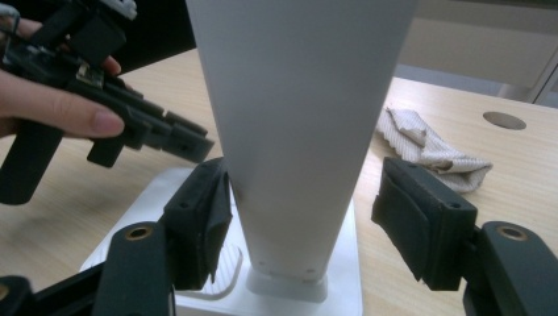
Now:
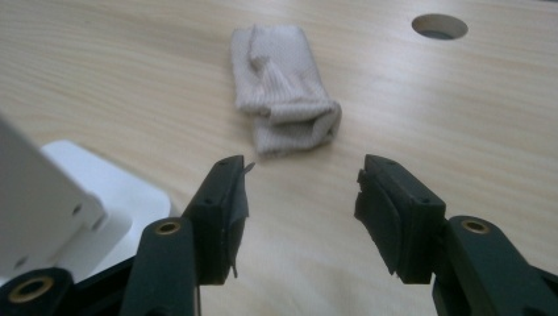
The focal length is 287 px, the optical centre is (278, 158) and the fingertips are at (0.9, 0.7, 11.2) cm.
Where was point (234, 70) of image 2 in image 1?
[388, 136]
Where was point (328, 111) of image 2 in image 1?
[487, 165]
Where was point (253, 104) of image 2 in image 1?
[431, 158]
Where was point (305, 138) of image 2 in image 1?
[466, 185]
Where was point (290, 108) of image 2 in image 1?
[464, 162]
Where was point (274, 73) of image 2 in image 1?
[433, 139]
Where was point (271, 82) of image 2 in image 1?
[434, 145]
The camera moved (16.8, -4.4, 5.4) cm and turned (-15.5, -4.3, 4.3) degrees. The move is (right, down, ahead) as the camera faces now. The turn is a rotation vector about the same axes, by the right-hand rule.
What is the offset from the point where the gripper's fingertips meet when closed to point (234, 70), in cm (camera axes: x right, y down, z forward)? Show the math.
Match in image 1: (388, 136)
Lens distortion: small
Without the rotation = (388, 136) rotated by (15.5, 4.3, -4.3) degrees = (417, 42)
Parallax in x = 417 − 234 = 183 px
Pixels from centre = 417 − 278 = 139 px
Depth = (focal length × move right − pixels from centre × move ahead) / parallax = (287 × 16.8 − 139 × 5.4) / 183 = (4821.6 − 750.6) / 183 = 4071 / 183 = 22.2 cm
Right of the camera = (x − centre x) × depth / focal length = (234 − 278) × 22.2 / 287 = -3.4 cm
Down from the camera = (y − centre y) × depth / focal length = (70 − 158) × 22.2 / 287 = -6.8 cm
Offset = (right, down, depth) − fingertips = (-3.4, -6.8, 22.2) − (0.9, 0.7, 11.2) = (-4.3, -7.5, 11.0) cm
Between the fingers? no
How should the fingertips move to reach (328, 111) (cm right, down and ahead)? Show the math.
Match in image 1: (487, 165)
Lens distortion: small
Without the rotation = (487, 165) rotated by (15.5, 4.3, -4.3) degrees = (528, 65)
Parallax in x = 528 − 328 = 200 px
Pixels from centre = 528 − 278 = 250 px
Depth = (focal length × move right − pixels from centre × move ahead) / parallax = (287 × 16.8 − 250 × 5.4) / 200 = (4821.6 − 1350) / 200 = 3471.6 / 200 = 17.4 cm
Right of the camera = (x − centre x) × depth / focal length = (328 − 278) × 17.4 / 287 = 3.0 cm
Down from the camera = (y − centre y) × depth / focal length = (111 − 158) × 17.4 / 287 = -2.8 cm
Offset = (right, down, depth) − fingertips = (3.0, -2.8, 17.4) − (0.9, 0.7, 11.2) = (2.1, -3.5, 6.2) cm
Between the fingers? no
